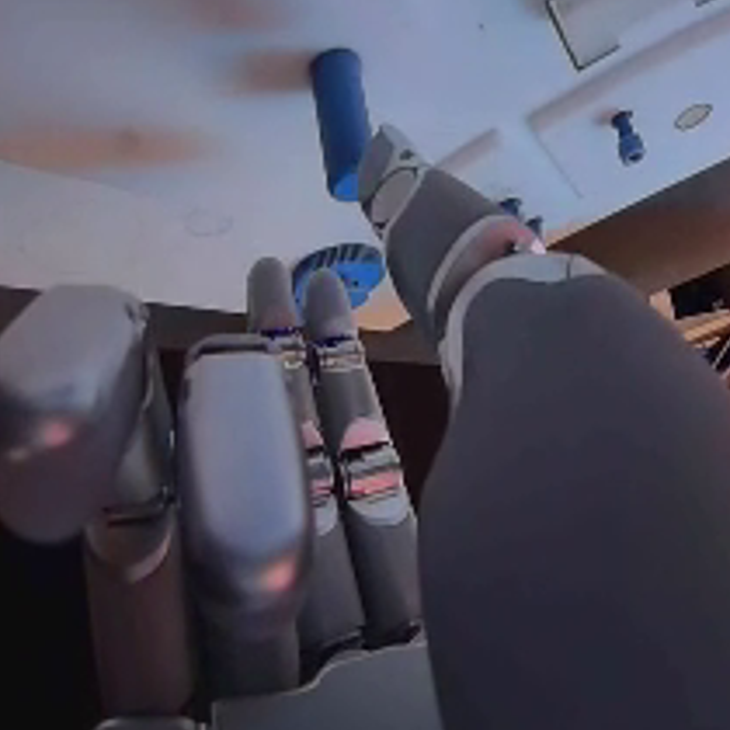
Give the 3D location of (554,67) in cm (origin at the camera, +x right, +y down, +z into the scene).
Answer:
(7.8, -10.3, 17.3)

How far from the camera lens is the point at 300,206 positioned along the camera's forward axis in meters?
0.23

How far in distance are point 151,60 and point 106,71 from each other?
0.049 ft

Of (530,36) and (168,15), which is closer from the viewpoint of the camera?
(168,15)

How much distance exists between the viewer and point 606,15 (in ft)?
0.41

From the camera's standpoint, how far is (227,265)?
0.26 metres

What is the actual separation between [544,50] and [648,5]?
0.05 meters

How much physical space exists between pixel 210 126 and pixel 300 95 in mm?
35

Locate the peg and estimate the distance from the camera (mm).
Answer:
(338,119), 132 mm

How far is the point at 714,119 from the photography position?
212 millimetres

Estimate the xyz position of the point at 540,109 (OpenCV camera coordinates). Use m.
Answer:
(0.080, -0.098, 0.197)

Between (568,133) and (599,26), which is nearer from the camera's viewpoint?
(599,26)

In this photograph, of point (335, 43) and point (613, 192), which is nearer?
point (335, 43)

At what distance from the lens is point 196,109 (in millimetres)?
153

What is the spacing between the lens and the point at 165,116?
15.1 centimetres

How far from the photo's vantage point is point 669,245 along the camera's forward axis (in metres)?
0.42

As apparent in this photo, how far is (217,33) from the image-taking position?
0.13 meters

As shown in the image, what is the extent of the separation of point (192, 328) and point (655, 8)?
32.1 centimetres
